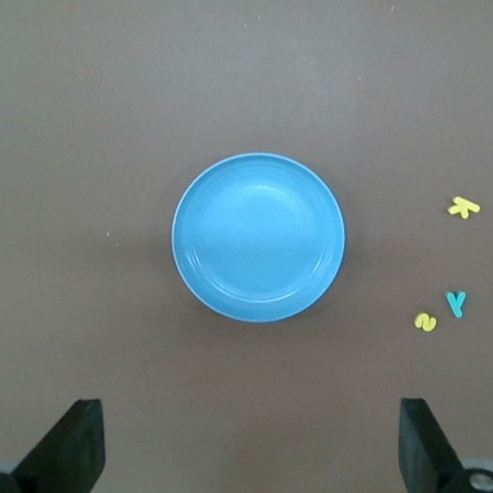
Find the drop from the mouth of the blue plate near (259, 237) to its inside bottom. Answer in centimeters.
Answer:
2.0
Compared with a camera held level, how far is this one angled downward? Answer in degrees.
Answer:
78
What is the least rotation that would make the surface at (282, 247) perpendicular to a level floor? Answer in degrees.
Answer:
89
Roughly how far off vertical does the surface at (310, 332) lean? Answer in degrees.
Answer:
90
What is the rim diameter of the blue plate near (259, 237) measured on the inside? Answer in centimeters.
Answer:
18.5
